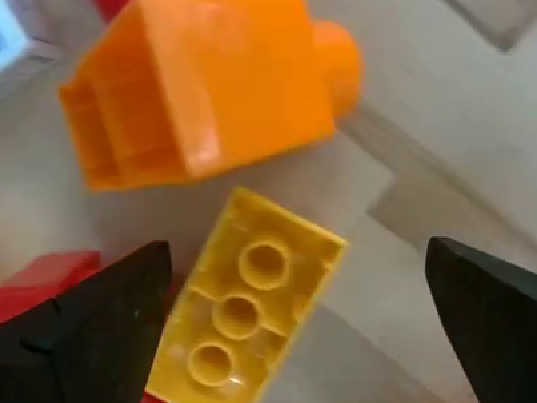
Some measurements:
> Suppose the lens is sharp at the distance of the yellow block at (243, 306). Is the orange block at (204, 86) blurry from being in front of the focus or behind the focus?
In front of the focus.
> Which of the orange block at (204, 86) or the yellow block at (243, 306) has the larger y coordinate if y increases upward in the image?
The orange block.
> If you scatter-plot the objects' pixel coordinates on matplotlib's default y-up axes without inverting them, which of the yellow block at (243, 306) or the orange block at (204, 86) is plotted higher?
The yellow block.
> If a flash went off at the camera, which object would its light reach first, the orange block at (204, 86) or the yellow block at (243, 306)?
The orange block.
